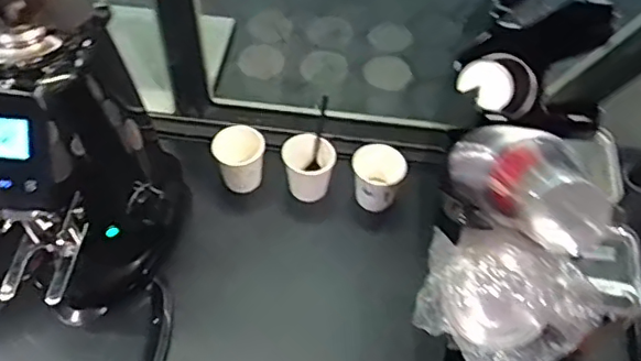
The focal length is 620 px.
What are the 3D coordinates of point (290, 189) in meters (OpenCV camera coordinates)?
(-0.045, 0.014, 0.905)

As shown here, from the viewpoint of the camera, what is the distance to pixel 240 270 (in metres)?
0.835

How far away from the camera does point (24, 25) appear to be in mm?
561

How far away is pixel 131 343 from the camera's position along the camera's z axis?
0.765 m

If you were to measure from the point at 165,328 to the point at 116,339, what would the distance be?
0.061m

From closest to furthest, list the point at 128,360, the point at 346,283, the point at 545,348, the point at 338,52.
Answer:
1. the point at 545,348
2. the point at 128,360
3. the point at 346,283
4. the point at 338,52

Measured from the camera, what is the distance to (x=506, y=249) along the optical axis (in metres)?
0.565

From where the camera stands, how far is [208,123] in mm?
960

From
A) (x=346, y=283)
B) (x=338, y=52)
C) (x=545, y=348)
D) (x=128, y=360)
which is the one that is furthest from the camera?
(x=338, y=52)

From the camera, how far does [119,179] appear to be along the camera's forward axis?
739mm

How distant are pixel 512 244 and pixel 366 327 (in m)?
0.301

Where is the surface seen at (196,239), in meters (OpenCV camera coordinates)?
(-0.173, 0.082, 0.859)

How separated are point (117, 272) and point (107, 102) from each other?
24.0 centimetres

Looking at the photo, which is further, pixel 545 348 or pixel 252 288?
pixel 252 288

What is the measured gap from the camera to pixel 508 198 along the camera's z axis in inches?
20.93

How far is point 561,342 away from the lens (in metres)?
0.541

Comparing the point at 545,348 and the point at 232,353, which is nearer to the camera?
the point at 545,348

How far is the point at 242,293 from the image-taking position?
0.817 m

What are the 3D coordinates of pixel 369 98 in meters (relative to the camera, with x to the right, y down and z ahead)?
(0.077, -0.129, 0.966)

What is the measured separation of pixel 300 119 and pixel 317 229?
179mm

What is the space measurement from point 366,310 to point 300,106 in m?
0.339

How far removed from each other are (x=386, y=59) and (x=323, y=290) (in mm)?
370

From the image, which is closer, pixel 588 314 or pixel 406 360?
pixel 588 314
